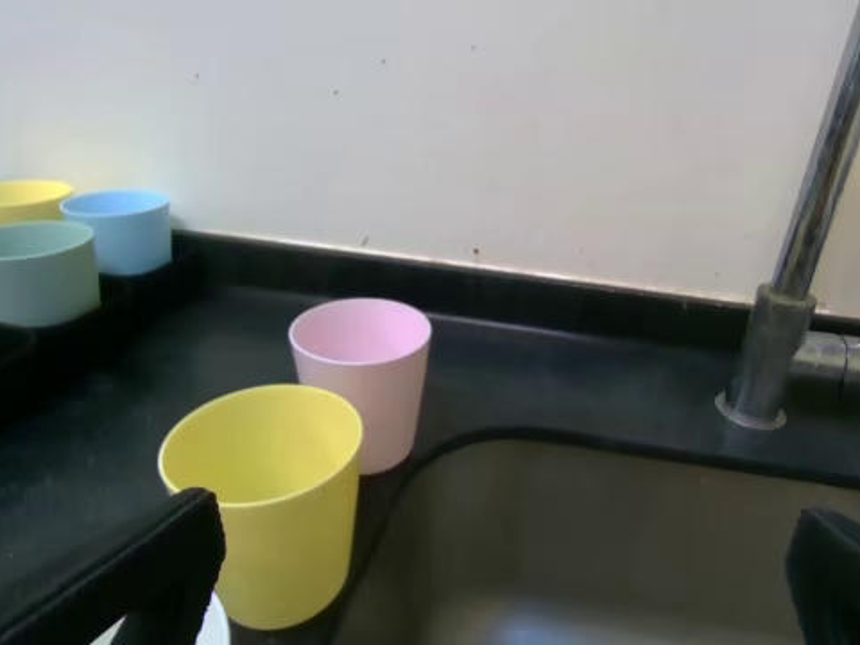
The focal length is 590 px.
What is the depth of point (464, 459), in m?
0.360
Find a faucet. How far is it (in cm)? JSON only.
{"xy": [787, 350], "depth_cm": 38.1}
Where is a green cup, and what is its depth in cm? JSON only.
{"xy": [25, 262], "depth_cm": 36.3}
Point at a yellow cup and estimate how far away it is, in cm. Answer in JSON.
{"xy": [266, 447], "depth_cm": 27.1}
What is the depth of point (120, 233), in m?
0.448
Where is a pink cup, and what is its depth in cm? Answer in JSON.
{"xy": [361, 337], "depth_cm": 35.6}
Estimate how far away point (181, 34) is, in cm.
45.6
